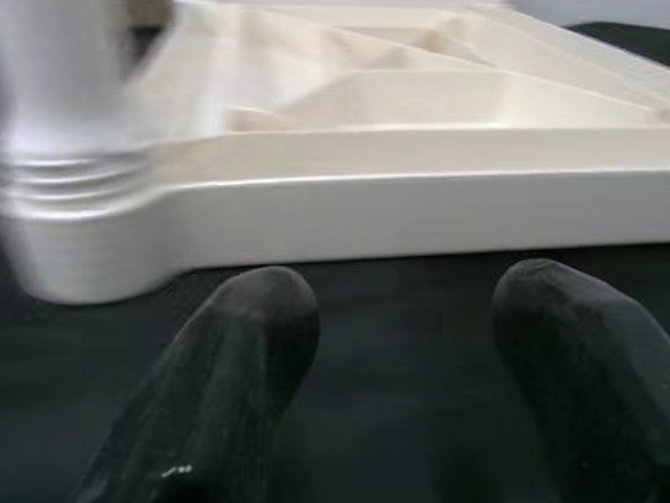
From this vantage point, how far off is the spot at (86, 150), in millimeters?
around 173 mm
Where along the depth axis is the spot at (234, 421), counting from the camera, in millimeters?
around 63 mm
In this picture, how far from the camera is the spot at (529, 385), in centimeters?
around 8.8 cm
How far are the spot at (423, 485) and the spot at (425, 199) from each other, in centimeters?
around 10.5 cm
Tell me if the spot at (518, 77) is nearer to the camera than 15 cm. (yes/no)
no
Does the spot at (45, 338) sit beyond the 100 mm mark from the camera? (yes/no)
yes
